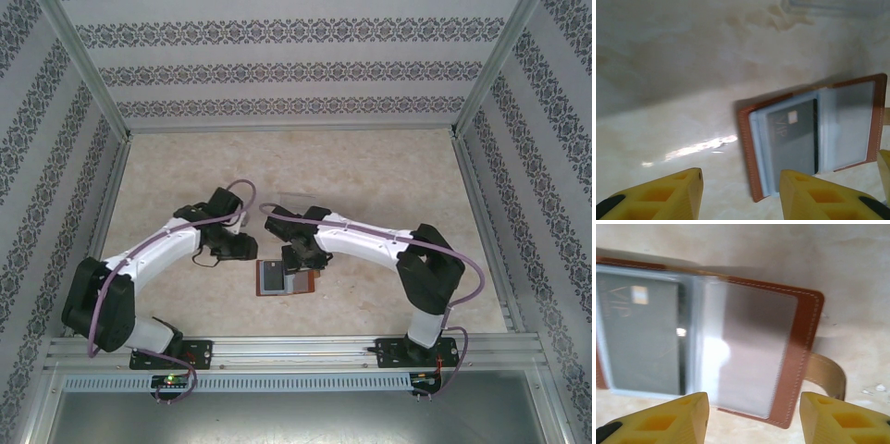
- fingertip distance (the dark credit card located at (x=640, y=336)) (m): 0.09
